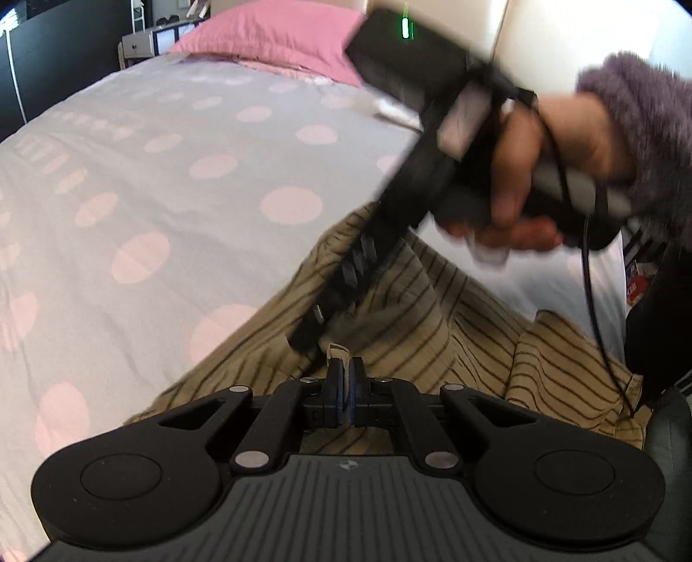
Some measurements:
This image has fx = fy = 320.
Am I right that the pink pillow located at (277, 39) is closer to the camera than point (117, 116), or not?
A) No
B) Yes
A
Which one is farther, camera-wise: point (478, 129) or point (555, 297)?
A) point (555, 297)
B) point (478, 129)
A
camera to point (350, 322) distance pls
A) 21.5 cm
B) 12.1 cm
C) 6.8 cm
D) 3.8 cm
A
